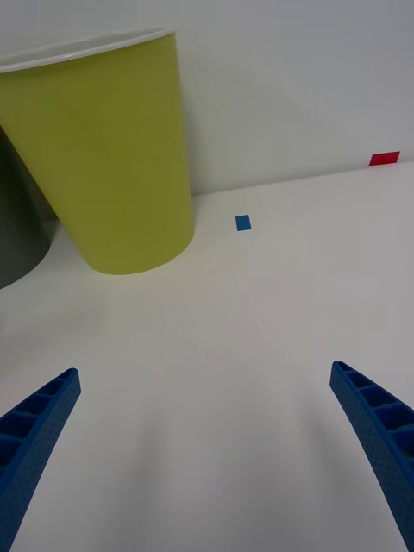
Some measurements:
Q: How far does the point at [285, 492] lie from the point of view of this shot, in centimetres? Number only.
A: 21.6
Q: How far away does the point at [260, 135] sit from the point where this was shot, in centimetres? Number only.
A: 49.9
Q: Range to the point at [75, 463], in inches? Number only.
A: 9.8
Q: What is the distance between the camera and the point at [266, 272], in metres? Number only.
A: 0.381
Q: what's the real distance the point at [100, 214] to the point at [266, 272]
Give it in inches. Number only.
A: 7.5
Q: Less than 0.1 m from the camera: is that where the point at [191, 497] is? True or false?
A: False.
